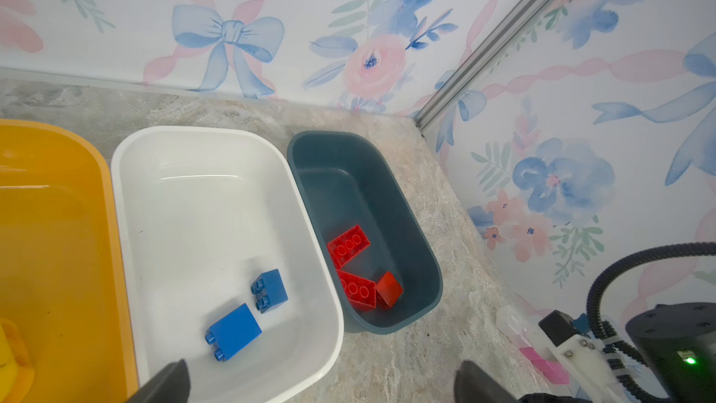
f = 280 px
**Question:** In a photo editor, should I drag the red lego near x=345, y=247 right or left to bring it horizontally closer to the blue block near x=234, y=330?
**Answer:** Left.

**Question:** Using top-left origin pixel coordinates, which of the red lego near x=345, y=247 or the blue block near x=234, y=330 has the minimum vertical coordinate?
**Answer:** The red lego.

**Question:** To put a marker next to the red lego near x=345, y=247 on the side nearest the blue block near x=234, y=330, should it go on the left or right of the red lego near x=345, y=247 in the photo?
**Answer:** Left.

